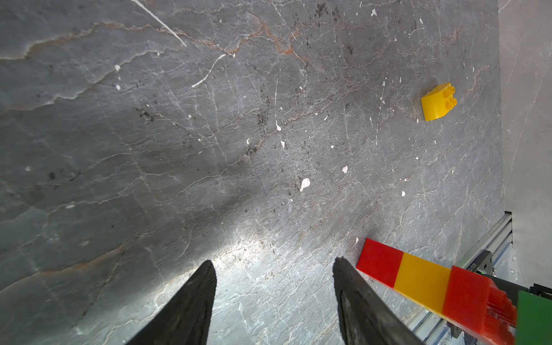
Quick one: gripper-relative move to the yellow brick @ (422, 278), all three components? [centimeters]
Answer: Roughly 11.8cm to the right, 5.8cm down and 3.7cm forward.
